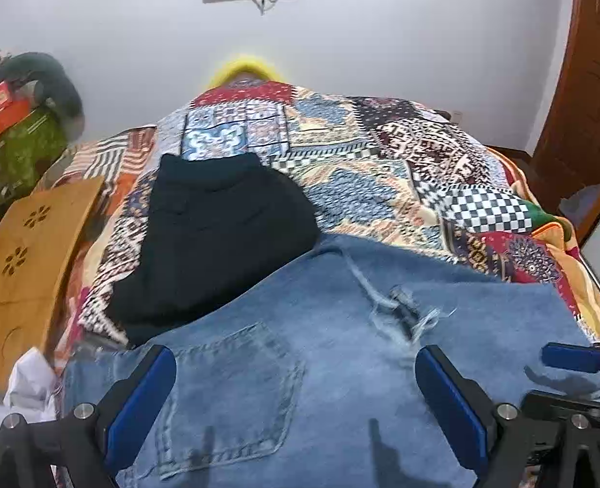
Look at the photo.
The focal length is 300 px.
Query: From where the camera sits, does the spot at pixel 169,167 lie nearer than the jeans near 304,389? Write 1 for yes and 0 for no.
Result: 0
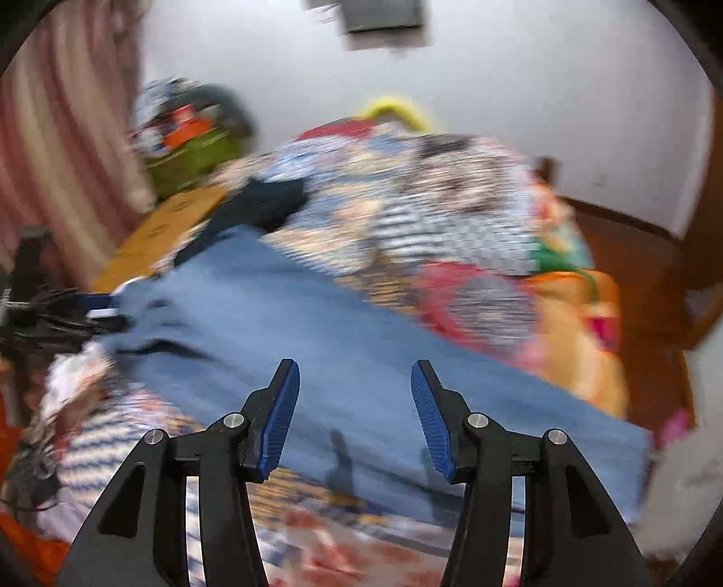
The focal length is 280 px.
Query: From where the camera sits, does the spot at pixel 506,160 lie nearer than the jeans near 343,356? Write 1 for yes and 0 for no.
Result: 0
